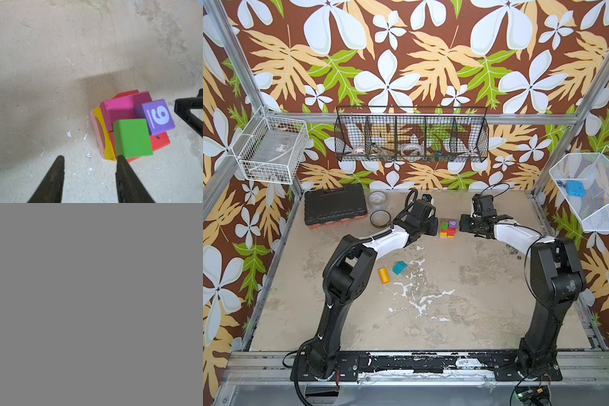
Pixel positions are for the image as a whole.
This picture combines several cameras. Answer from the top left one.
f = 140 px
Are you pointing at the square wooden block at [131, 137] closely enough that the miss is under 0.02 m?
nope
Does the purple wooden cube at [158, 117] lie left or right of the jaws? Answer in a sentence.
Pretty sure it's right.
